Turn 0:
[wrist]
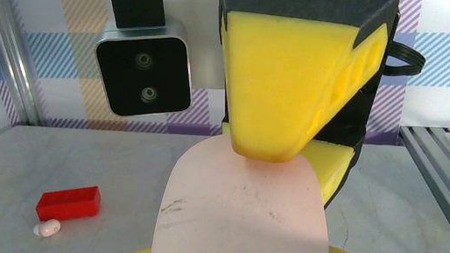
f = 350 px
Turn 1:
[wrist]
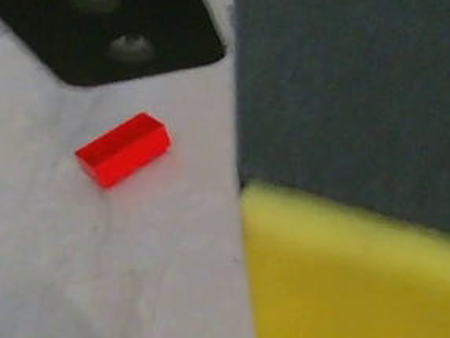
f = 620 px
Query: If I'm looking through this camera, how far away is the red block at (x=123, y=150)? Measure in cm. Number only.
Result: 45.0
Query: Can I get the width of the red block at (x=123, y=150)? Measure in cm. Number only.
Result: 3.6
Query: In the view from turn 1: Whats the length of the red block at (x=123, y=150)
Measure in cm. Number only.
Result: 6.7
